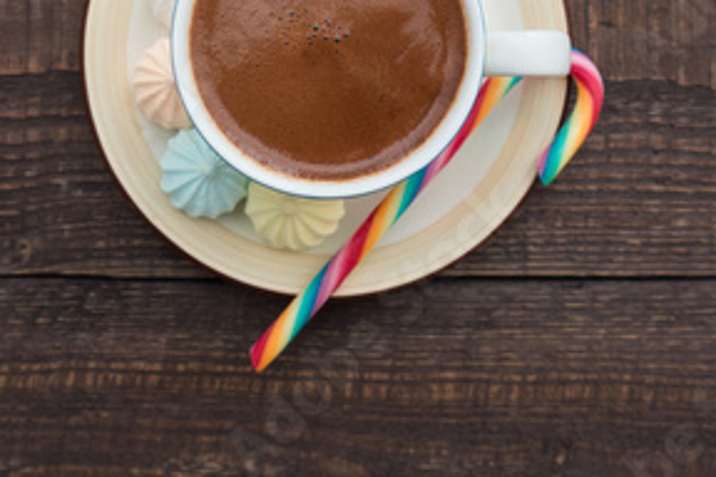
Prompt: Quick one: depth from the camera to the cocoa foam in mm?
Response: 407 mm.

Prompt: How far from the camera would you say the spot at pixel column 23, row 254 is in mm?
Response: 487 mm.

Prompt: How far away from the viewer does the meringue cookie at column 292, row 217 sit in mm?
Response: 432 mm.

